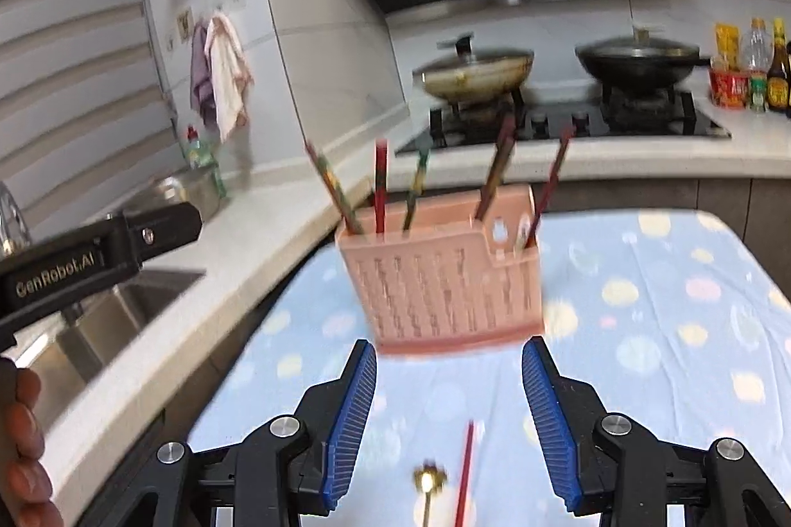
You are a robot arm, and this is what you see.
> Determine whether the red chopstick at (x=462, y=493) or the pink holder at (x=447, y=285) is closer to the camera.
the red chopstick
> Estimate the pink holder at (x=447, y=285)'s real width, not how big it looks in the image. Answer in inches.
7 inches
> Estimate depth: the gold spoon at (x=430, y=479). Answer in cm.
27 centimetres
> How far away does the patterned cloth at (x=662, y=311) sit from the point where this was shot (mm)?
392 millimetres
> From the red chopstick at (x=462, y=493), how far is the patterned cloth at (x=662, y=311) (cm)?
28 centimetres
